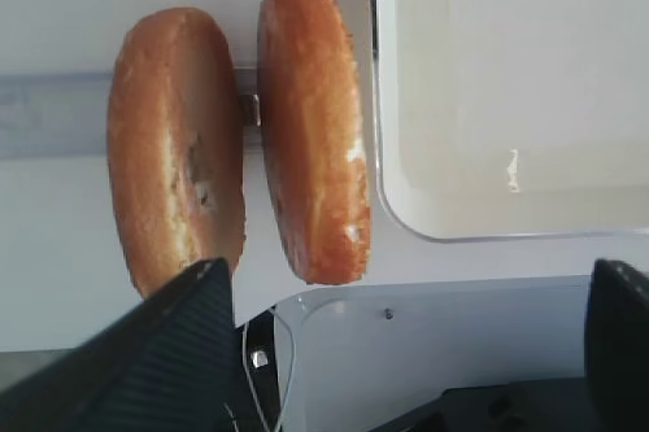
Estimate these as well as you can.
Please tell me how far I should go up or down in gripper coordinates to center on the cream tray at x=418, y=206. Down by 5.5 cm
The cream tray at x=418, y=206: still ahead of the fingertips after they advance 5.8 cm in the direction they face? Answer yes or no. Yes
